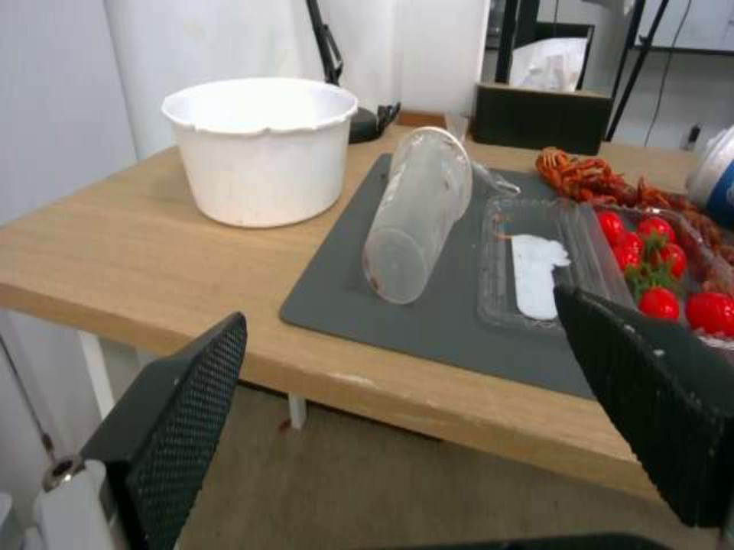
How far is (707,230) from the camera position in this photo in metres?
0.393

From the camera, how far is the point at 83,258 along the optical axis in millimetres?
366

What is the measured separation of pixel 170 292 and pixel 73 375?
1.033 metres

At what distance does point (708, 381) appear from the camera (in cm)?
7.2

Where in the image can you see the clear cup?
(421,207)

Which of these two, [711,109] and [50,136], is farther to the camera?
[711,109]

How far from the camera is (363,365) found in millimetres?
268

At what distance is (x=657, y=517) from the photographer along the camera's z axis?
1.032 m

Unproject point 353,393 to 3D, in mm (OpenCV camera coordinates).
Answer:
(-8, 59, 258)

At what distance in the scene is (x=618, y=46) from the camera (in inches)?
89.64

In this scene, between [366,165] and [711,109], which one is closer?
[366,165]

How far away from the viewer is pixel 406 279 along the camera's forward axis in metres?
0.307

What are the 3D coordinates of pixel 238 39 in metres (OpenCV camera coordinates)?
(-0.297, -0.421, 0.863)

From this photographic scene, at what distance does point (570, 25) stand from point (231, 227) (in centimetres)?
268.0

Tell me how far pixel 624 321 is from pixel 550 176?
50.6cm

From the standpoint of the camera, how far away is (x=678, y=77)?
2355mm

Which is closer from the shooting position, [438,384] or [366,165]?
[438,384]

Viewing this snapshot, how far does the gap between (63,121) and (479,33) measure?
36.00 inches
